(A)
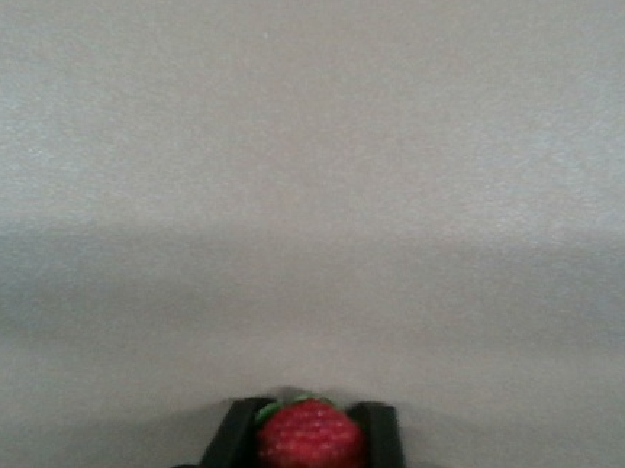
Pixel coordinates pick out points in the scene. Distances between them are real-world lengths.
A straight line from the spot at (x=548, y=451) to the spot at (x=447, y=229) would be sixty-nine millimetres long.
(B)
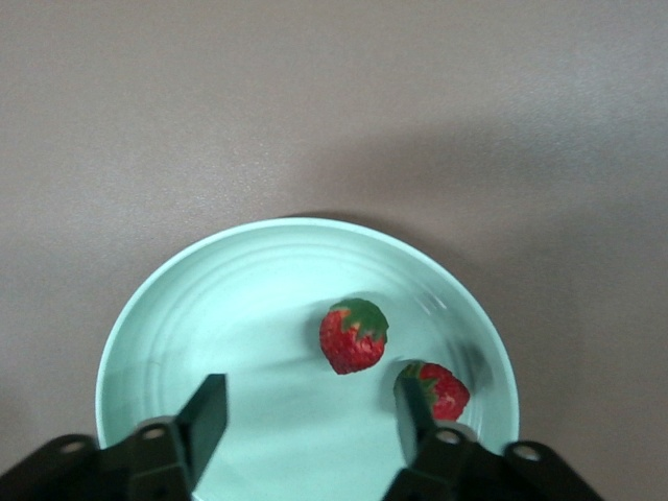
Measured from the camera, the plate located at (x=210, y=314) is two hundred millimetres away.
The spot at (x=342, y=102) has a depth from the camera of one hundred eighty-eight millimetres.
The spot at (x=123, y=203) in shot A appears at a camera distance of one hundred fifty-three millimetres.
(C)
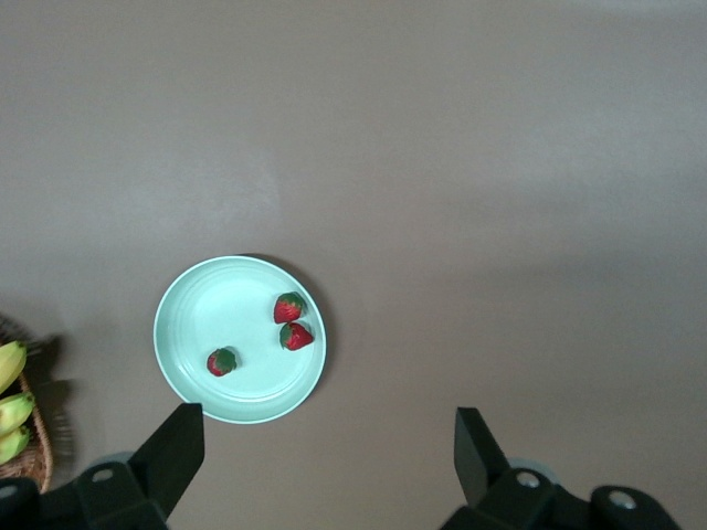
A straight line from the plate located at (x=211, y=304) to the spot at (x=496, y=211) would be three hundred forty-one millimetres long.
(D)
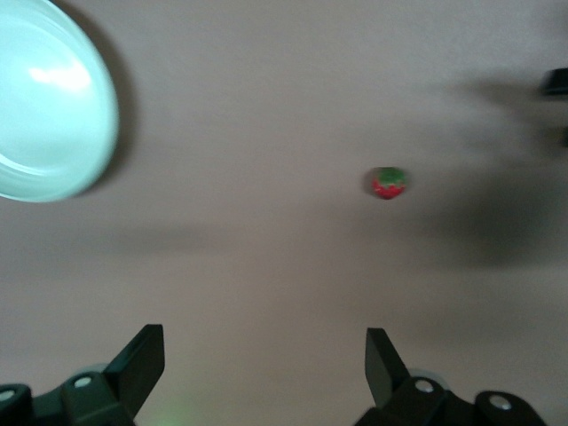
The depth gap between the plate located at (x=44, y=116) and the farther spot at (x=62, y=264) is sixty-four millimetres.
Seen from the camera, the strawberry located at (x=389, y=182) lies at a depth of three hundred fifty millimetres.
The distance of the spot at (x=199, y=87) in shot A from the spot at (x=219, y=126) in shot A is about twelve millimetres.
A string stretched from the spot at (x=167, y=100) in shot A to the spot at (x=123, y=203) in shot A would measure thirty millimetres.
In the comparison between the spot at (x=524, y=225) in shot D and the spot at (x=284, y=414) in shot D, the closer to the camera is the spot at (x=524, y=225) in shot D.
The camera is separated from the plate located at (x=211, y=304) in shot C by four hundred ninety-seven millimetres.
